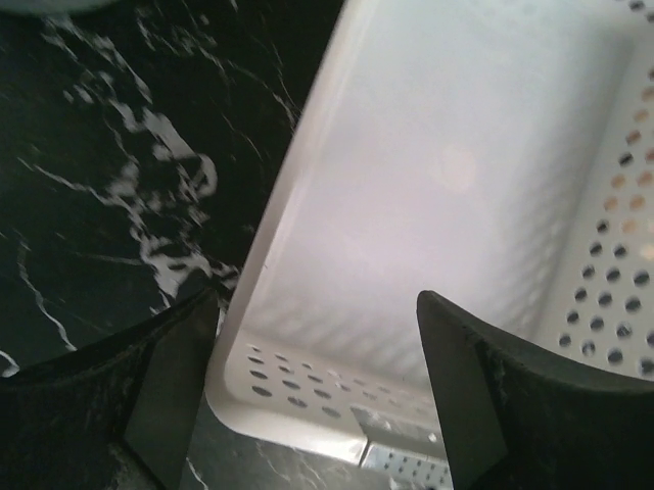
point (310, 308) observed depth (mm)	224
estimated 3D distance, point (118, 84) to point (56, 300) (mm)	112
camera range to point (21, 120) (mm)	189
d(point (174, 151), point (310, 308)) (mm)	111
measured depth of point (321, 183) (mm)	223
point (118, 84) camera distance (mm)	199
